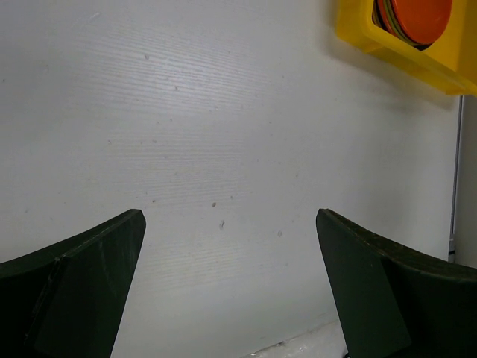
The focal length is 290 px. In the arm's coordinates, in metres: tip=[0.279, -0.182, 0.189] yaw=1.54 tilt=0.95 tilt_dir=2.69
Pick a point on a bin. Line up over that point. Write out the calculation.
Bin: pixel (358, 37)
Going straight down, the gripper lands at: (150, 191)
Gap right in the picture ≈ 0.271 m
Gap up in the picture ≈ 0.201 m
Picture right, in the arm's axes = (cos(yaw), sin(yaw)) = (cos(1.54), sin(1.54)) = (0.031, 1.000)
Picture up, in the arm's axes = (-sin(yaw), cos(yaw)) = (-1.000, 0.031)
Move = gap right × picture right + gap up × picture up = 0.271 × (0.031, 1.000) + 0.201 × (-1.000, 0.031) = (-0.193, 0.277) m
New position = tip + move = (0.279, -0.182) + (-0.193, 0.277) = (0.086, 0.095) m
Length of the move = √((-0.193)² + 0.277²) = 0.338 m
Lined up before moving (within 0.02 m)? 0.338 ≥ 0.02, so no
